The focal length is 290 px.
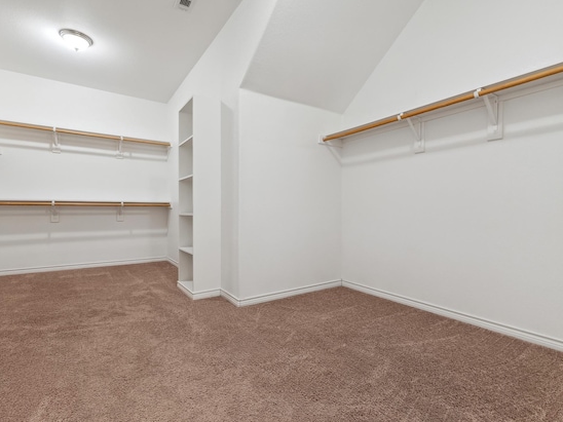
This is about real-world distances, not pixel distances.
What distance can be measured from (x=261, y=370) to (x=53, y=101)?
4.37 m

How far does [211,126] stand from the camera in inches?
108

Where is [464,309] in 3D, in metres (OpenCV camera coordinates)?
(1.33, 0.72, 2.12)

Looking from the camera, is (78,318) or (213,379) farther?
(78,318)

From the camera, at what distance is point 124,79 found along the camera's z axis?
3.76m

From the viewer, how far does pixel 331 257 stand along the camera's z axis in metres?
3.01

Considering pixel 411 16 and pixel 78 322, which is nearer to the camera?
pixel 78 322

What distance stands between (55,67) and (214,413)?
426cm

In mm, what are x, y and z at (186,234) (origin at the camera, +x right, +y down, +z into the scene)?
(-1026, 255, 3056)

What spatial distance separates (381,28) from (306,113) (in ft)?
3.08

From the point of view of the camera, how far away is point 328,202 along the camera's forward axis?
299cm

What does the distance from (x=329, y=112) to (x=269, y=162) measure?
3.06ft

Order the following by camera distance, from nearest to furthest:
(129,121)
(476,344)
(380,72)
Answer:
(476,344) → (380,72) → (129,121)

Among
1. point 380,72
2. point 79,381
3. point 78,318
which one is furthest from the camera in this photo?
point 380,72

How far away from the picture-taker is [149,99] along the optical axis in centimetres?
441

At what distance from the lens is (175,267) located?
13.1 feet

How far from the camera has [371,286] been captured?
279cm

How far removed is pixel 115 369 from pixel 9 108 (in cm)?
388

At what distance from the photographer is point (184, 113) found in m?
2.99

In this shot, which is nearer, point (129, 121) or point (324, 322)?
point (324, 322)

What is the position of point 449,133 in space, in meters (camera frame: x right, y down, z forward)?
(1.28, -0.59, 2.22)

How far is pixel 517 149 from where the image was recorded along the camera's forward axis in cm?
187

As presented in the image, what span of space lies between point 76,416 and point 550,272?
254 centimetres
